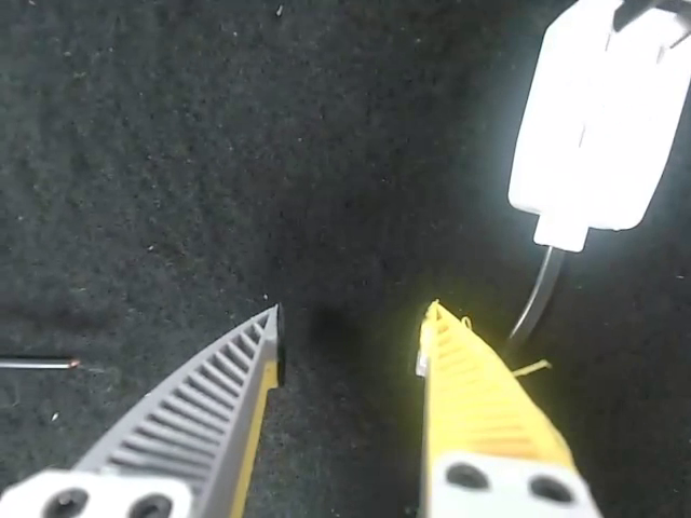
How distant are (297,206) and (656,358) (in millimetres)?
105

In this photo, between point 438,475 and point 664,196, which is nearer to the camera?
point 438,475

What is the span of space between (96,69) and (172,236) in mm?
48

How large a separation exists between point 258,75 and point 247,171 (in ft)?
0.08

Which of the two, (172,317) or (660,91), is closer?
(660,91)

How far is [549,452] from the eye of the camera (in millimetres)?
79

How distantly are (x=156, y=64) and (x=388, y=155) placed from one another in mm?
66

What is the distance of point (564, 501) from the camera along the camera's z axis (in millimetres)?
72

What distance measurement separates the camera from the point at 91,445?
0.441 ft

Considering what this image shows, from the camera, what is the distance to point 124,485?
69 mm

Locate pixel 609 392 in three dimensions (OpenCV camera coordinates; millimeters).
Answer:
(74, 38, 133)

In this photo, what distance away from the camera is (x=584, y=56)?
11.0cm

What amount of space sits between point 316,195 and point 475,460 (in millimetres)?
77

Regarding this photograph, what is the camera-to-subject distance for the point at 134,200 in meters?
0.13

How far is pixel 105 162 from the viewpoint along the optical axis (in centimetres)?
13.1

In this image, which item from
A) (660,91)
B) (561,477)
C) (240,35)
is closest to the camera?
(561,477)

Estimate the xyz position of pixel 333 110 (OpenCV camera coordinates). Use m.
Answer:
(0.000, -0.038, 0.131)

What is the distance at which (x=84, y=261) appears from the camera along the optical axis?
13.2cm

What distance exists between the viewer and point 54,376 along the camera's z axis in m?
0.13

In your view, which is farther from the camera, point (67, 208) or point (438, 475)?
point (67, 208)

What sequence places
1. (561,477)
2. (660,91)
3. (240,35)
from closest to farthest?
(561,477) → (660,91) → (240,35)

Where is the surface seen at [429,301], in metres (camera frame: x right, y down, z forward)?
(0.026, 0.013, 0.132)

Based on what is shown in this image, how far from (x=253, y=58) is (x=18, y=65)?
0.06m
